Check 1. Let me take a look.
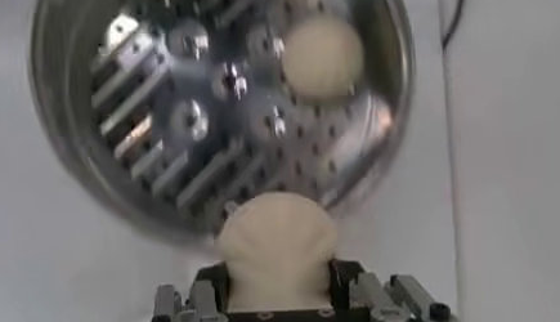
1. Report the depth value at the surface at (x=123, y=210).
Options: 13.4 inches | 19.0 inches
13.4 inches
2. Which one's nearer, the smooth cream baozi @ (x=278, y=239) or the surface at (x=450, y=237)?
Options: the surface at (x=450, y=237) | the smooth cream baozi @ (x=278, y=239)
the smooth cream baozi @ (x=278, y=239)
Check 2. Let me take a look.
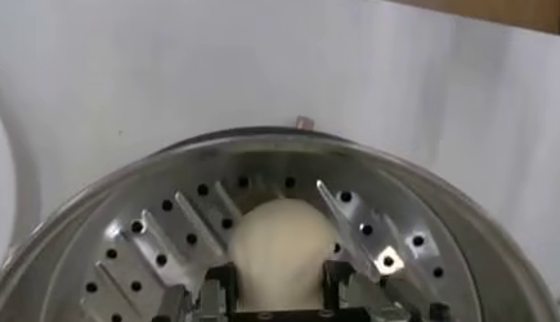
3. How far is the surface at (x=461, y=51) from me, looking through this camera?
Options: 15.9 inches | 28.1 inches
15.9 inches
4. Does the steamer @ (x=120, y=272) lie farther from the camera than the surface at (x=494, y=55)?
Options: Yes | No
No
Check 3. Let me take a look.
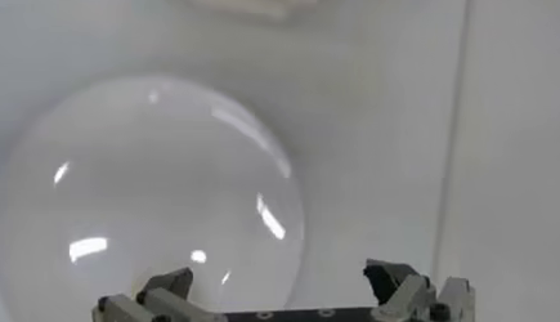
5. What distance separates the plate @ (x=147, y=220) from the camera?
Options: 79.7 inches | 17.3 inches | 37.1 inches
17.3 inches
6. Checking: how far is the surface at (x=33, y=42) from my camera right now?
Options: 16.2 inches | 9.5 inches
16.2 inches
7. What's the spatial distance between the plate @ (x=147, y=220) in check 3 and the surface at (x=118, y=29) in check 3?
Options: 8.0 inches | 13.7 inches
8.0 inches
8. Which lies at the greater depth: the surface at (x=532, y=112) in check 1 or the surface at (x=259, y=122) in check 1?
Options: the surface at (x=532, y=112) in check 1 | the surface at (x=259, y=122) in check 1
the surface at (x=532, y=112) in check 1
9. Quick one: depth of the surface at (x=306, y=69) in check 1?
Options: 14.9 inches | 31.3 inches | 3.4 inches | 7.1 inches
14.9 inches
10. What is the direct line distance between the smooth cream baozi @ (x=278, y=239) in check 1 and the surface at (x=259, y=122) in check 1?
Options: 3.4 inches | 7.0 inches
7.0 inches
